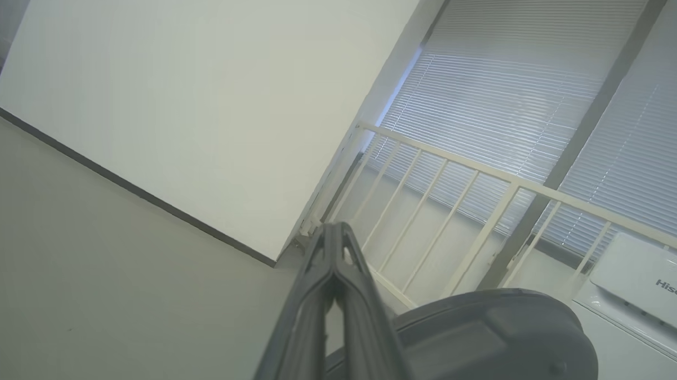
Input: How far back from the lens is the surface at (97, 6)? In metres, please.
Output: 1.189 metres
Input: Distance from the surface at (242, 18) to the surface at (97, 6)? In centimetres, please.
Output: 70.5 centimetres
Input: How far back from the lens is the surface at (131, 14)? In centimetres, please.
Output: 120.0 centimetres
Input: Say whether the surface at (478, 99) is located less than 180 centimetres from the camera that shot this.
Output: Yes
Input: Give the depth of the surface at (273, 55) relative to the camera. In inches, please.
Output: 49.1 inches
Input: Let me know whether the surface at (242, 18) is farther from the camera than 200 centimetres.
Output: No
